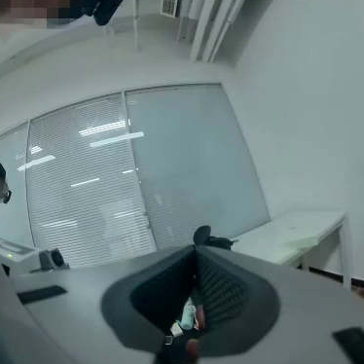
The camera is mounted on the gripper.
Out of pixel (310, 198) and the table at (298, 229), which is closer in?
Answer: The table at (298, 229), by the look of it.
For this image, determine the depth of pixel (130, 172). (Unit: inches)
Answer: Around 45.6 inches.
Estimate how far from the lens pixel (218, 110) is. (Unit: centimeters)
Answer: About 136.9 centimeters.
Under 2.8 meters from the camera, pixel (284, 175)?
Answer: yes
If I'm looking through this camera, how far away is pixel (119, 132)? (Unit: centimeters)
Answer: Maybe 119.6 centimeters.
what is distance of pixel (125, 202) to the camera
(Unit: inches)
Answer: I'd say 44.0 inches.
